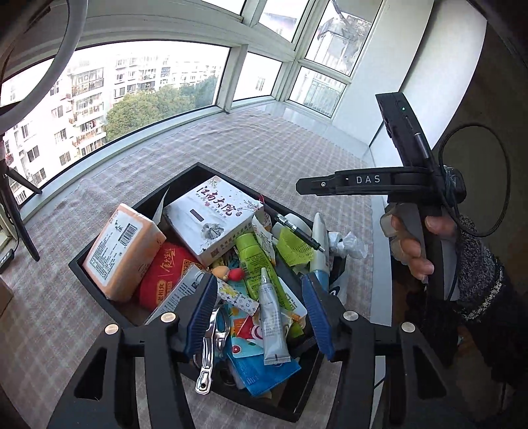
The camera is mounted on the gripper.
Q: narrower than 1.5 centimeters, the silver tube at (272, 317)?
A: Nope.
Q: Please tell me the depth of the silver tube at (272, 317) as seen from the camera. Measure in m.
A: Approx. 0.222 meters.
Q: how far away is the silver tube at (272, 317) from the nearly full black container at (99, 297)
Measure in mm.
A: Approx. 214 millimeters.
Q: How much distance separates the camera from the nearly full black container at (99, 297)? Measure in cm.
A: Approx. 17.4 centimeters.
